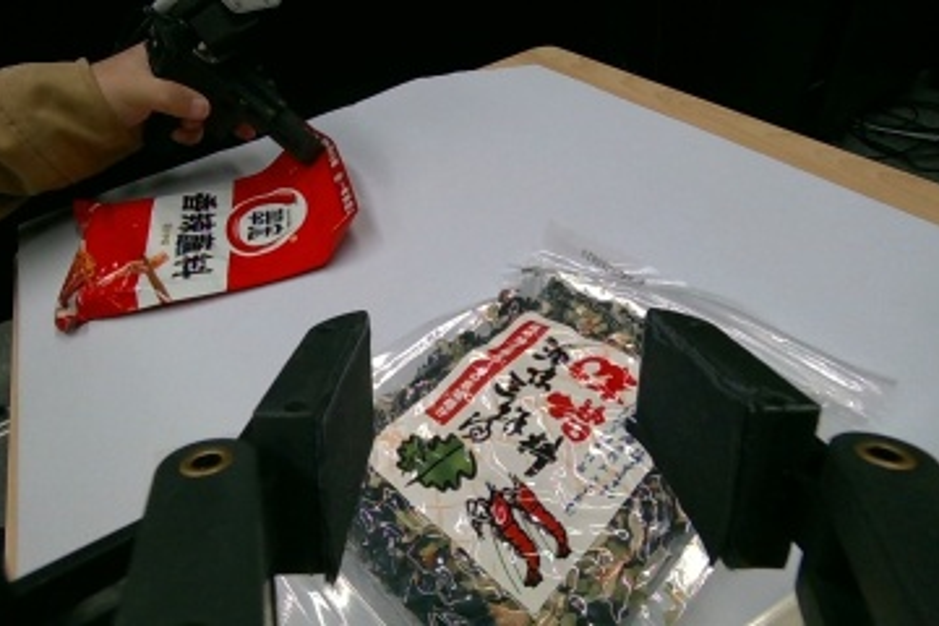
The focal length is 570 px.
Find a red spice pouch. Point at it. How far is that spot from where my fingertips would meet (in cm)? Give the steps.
Where the fingertips would meet: pixel (503, 346), depth ≈ 11.2 cm
Red spice pouch: pixel (225, 238), depth ≈ 41.1 cm
Forward = object depth − fingertip depth = 41.1 − 11.2 = 29.9 cm
Right of the fingertips ≈ -17.8 cm
Down from the fingertips ≈ -6.1 cm
Total distance = √(forward² + right² + down²) = √(29.9² + (-17.8)² + (-6.1)²) = 35.3 cm
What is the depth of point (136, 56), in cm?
42.8
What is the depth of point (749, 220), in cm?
35.6
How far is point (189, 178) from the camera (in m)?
0.501
